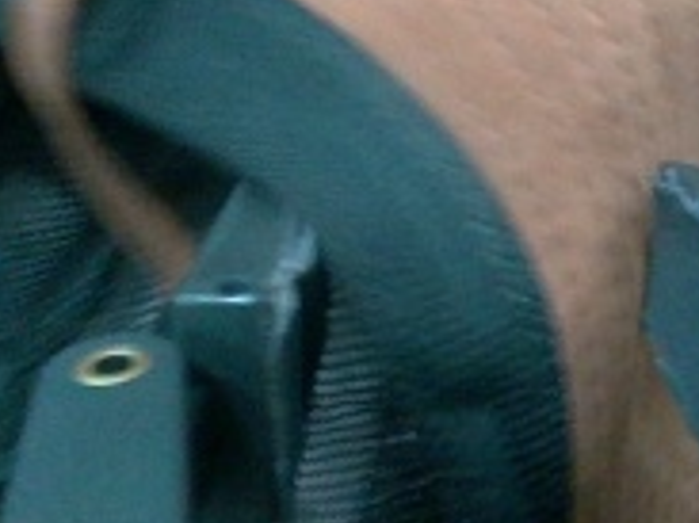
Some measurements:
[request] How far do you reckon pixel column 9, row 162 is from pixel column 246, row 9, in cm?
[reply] Best guess: 8.2 cm.
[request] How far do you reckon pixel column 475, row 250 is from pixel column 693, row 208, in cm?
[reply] Best guess: 2.5 cm.
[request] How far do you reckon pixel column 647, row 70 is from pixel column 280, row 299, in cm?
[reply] Best guess: 6.9 cm.
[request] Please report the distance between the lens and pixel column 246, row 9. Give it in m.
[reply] About 0.108 m.
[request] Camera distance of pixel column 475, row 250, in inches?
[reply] Around 3.7 in.
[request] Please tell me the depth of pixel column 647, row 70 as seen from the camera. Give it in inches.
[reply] 4.5 in.
